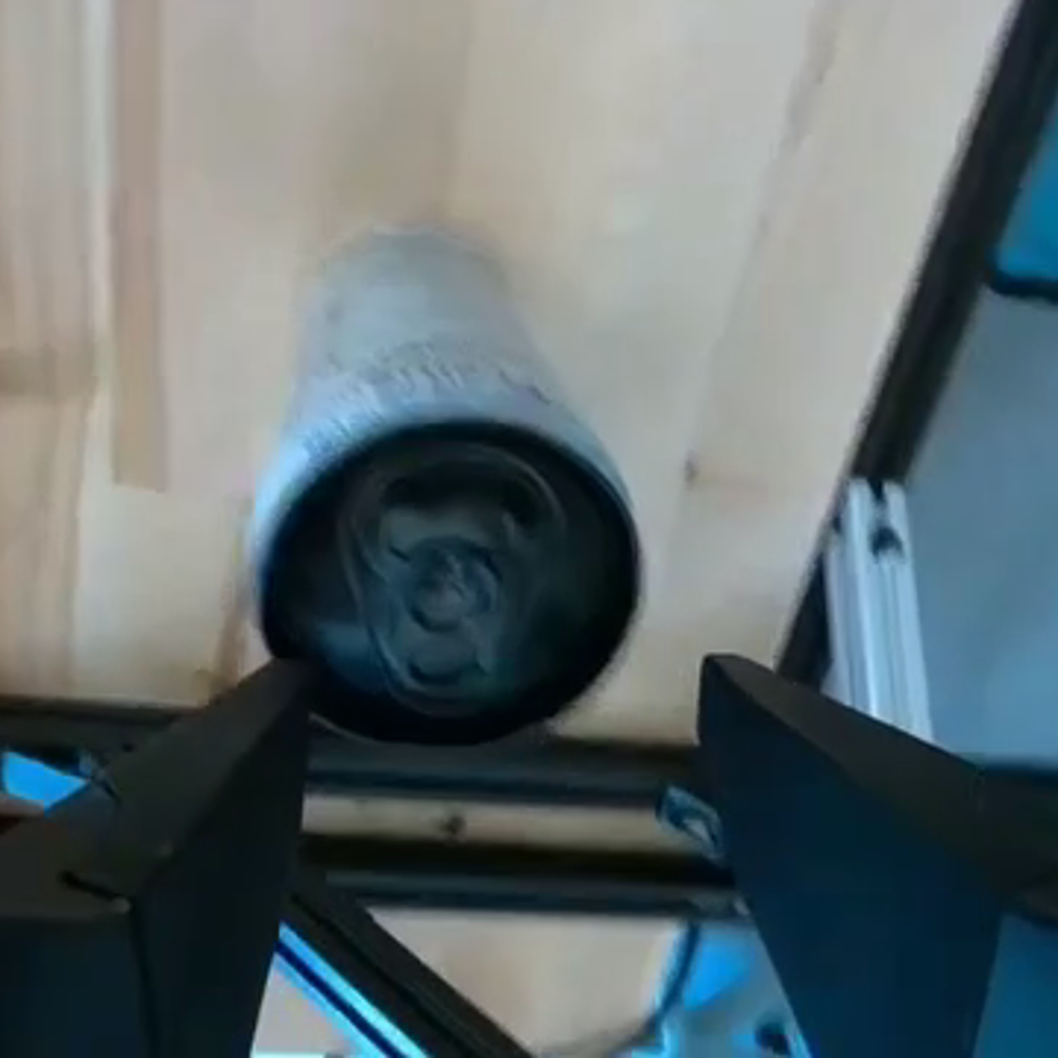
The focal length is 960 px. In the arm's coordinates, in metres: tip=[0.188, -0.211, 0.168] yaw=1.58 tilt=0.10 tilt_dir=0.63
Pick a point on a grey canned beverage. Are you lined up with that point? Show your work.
Grey canned beverage: at (442, 530)
Where the gripper would land: (489, 599)
Gap right in the image ≈ -0.006 m
Gap up in the image ≈ 0.010 m
Image right, in the arm's axes = (cos(yaw), sin(yaw)) = (cos(1.58), sin(1.58)) = (-0.009, 1.000)
Image up, in the arm's axes = (-sin(yaw), cos(yaw)) = (-1.000, -0.009)
Move = gap right × image right + gap up × image up = -0.006 × (-0.009, 1.000) + 0.010 × (-1.000, -0.009) = (-0.010, -0.006) m
Target = tip + move = (0.188, -0.211) + (-0.010, -0.006) = (0.178, -0.217) m
Length of the move = √((-0.010)² + (-0.006)²) = 0.012 m
Lined up (within 0.02 m)? 0.012 < 0.02, so yes
